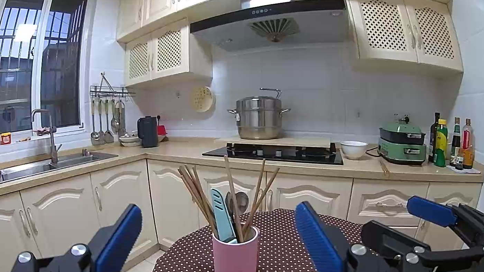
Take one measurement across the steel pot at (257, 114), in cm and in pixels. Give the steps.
True size ~ 28.8 cm
Edge pixels: (238, 129), (281, 106)
Apparent size = sqrt((281 - 238)**2 + (129 - 106)**2) = 49 px
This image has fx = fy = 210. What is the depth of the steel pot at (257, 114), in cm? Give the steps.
Depth = focal length * true size / apparent size = 210 * 28.8 / 49 = 123.4 cm
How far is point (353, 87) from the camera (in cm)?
116.1
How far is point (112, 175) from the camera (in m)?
1.139
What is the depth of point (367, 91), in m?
1.113
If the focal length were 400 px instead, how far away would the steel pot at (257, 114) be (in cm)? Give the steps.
Depth = focal length * true size / apparent size = 400 * 28.8 / 49 = 235.1 cm
